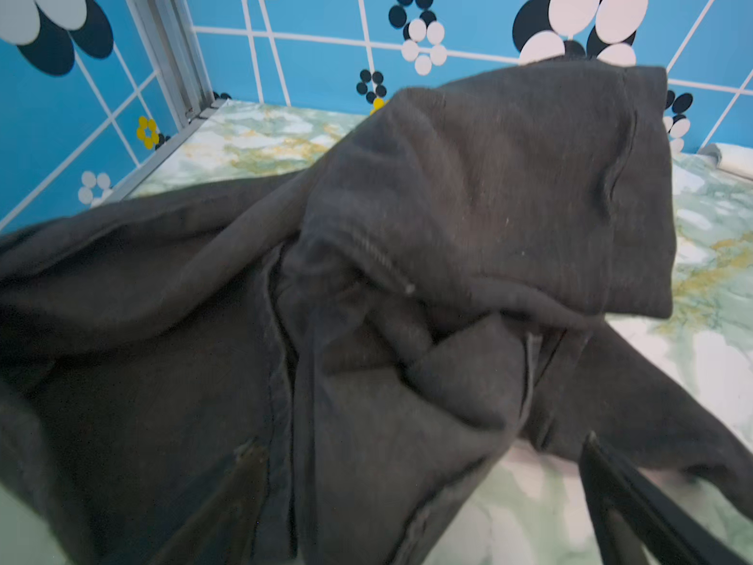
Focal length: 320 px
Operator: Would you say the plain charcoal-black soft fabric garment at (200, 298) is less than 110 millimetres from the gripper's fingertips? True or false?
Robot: false
